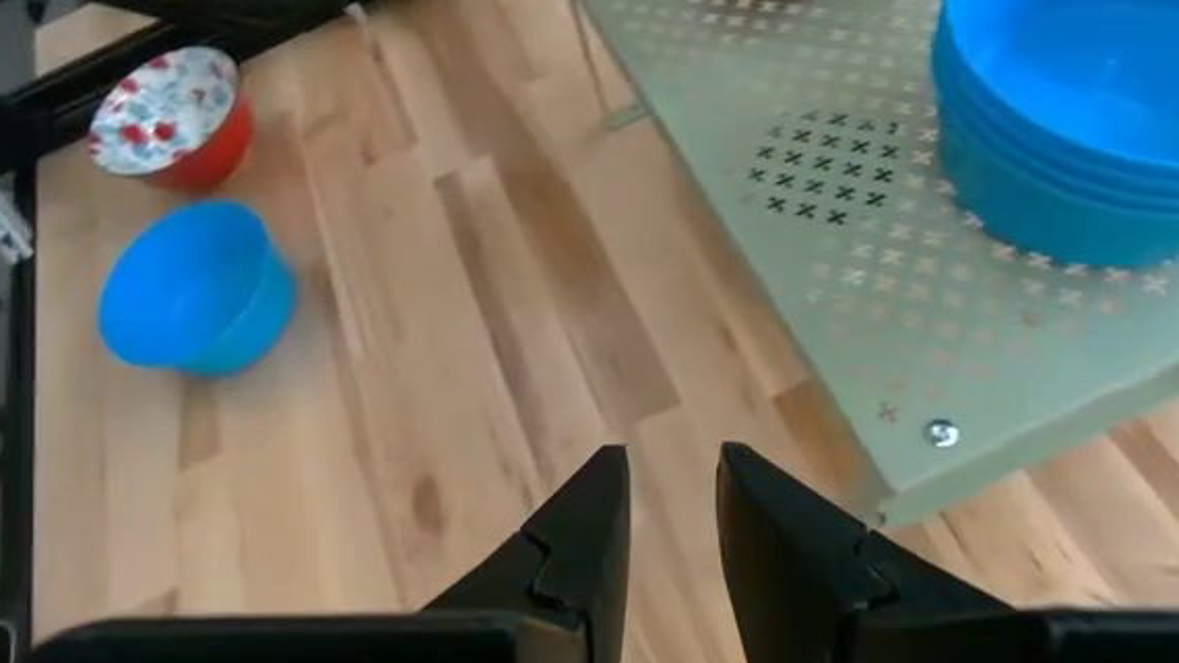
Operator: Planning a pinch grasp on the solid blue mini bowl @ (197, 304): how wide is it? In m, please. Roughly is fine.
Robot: It's about 0.12 meters across.
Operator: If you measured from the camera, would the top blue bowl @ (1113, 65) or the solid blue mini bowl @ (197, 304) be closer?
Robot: The closer one is the top blue bowl.
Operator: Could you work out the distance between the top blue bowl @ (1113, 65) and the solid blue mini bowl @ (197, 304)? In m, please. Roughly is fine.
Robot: 0.53 meters
